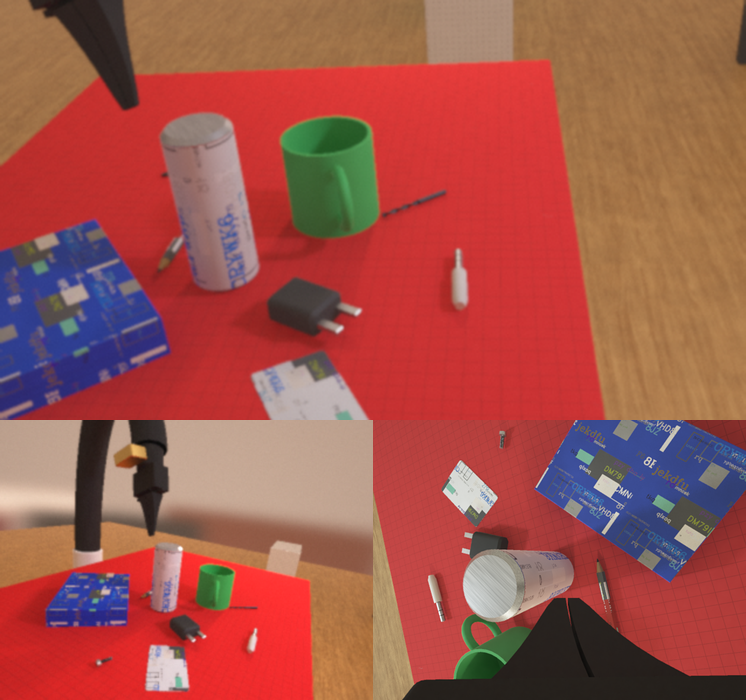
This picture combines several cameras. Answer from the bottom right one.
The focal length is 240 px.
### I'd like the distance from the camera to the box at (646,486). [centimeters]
22.7

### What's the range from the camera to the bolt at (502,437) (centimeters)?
30.8

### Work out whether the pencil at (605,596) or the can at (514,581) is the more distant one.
pencil

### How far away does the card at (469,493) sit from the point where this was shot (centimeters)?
33.4

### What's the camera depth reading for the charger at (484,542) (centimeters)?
30.1

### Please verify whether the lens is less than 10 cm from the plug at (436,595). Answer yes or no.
no

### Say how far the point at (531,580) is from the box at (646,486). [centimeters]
14.5

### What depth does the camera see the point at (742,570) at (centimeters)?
23.0

